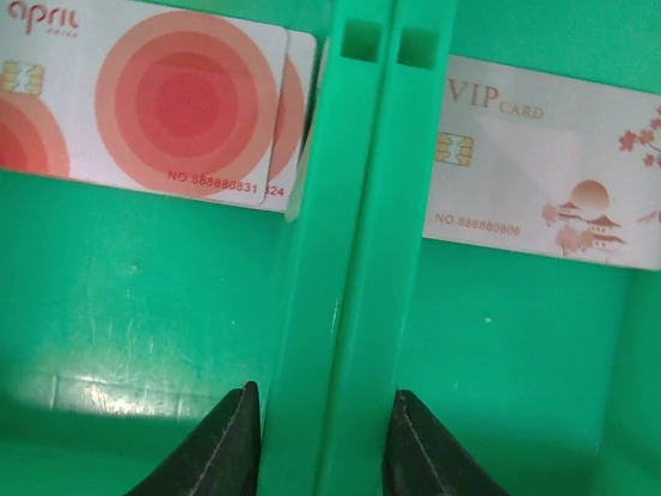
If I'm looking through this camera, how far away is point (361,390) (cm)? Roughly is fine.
Roughly 8 cm.
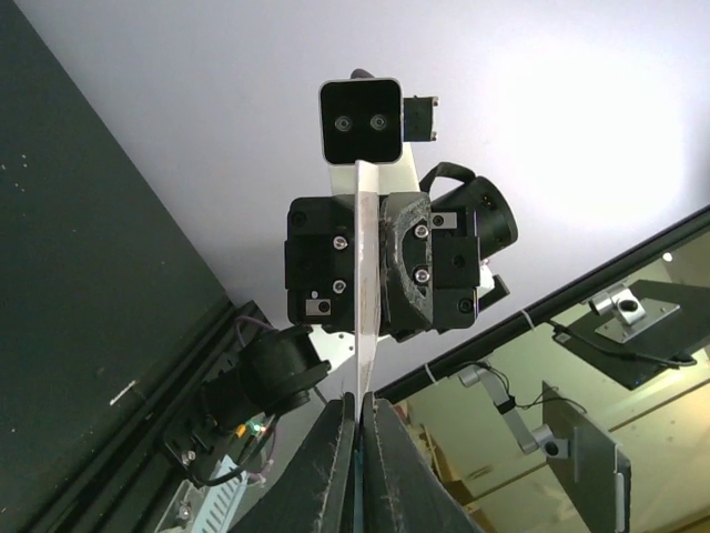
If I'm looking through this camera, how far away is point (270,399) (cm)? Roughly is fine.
Roughly 46 cm.
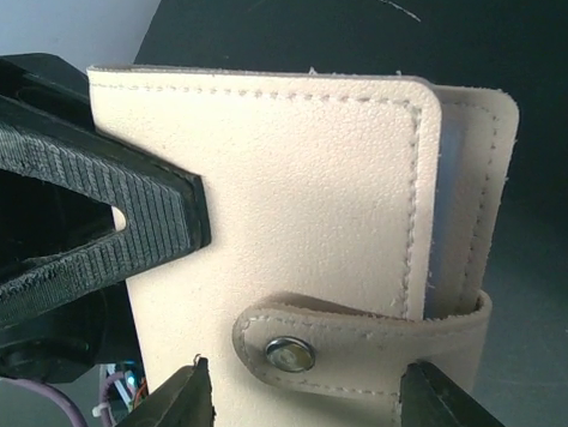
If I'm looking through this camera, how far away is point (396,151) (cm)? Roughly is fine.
Roughly 7 cm.
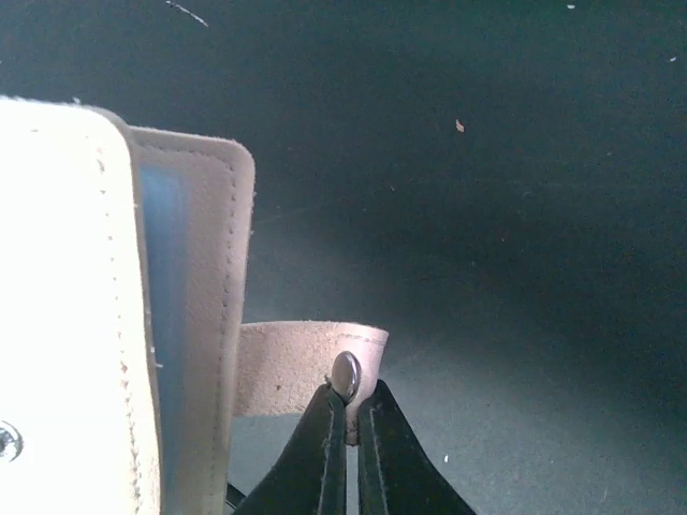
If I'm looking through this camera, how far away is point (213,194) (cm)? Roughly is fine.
Roughly 7 cm.
